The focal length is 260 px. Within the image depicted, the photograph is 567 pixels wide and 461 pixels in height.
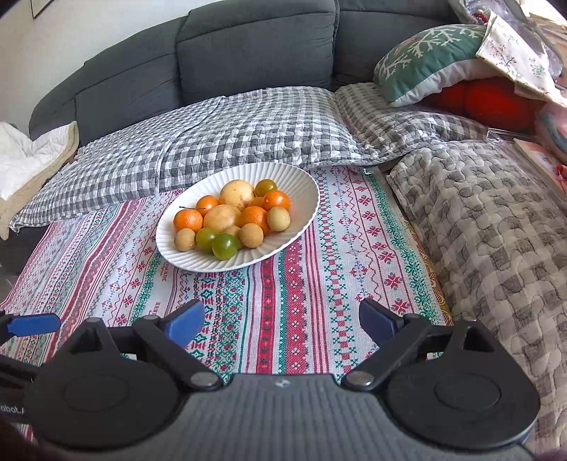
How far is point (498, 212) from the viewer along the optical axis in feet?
0.652

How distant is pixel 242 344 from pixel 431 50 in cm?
53.7

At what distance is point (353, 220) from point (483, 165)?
0.191 meters

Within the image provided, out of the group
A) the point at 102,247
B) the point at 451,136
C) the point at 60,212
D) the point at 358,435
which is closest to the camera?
the point at 358,435

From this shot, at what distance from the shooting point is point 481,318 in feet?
0.563

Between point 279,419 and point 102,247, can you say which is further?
point 102,247

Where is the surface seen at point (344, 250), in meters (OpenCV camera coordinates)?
(0.070, 0.010, 0.285)

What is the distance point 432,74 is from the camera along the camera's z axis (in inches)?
13.40

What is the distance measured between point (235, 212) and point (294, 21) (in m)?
0.749

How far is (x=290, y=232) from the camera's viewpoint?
0.901 feet

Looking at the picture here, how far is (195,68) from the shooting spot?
0.766m

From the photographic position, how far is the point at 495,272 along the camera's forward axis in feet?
0.569

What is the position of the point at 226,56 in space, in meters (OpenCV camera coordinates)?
(-0.187, -0.625, 0.722)

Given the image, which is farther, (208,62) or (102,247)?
(208,62)

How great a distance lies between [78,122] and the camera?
865 mm

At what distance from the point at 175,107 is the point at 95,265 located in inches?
29.71

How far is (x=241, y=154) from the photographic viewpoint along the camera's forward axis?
0.427 meters

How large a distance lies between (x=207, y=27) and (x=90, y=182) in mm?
697

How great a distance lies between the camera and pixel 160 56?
77.0cm

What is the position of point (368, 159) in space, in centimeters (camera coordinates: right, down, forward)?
(13.0, -12.1, 36.5)

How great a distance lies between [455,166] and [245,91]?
738mm

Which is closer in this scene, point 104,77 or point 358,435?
point 358,435

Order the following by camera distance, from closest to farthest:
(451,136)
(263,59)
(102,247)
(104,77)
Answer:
(451,136)
(102,247)
(263,59)
(104,77)
